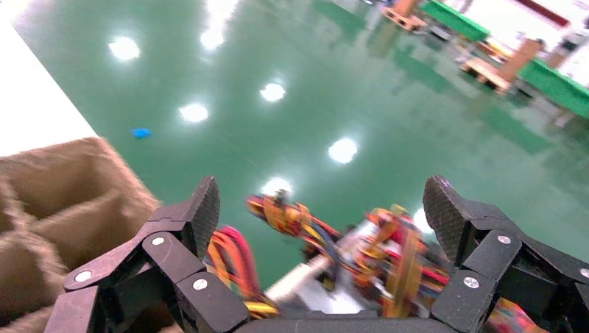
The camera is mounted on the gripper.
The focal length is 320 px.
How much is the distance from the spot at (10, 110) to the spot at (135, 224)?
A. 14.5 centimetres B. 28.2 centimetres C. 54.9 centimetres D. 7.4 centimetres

C

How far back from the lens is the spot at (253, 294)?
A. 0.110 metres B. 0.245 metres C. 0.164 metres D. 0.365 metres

B

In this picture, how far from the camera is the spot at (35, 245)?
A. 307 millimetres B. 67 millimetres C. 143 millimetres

A

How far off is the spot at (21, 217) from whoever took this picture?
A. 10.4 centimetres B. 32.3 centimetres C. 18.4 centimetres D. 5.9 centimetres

B

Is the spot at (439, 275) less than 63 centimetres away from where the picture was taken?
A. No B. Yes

B

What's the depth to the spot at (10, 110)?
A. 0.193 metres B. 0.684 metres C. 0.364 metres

B

